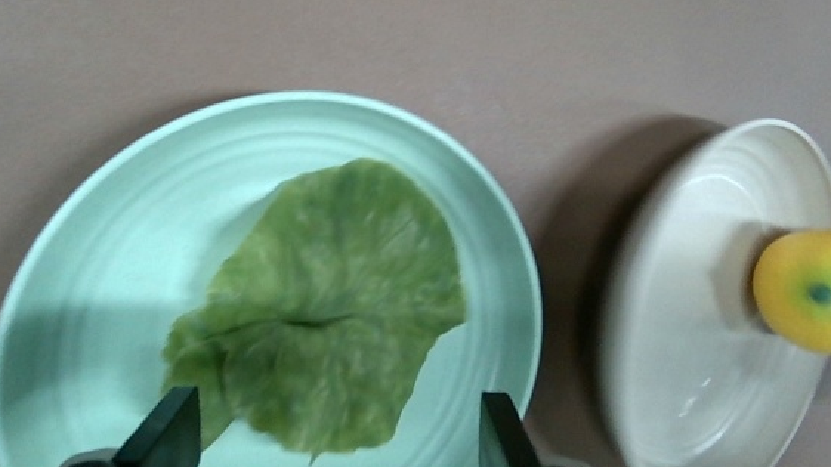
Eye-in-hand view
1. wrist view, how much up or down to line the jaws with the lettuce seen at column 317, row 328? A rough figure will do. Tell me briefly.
Target offset 13 millimetres up.
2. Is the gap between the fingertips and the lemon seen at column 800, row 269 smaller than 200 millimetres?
no
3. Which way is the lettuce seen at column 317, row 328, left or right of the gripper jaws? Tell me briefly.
My answer: left.
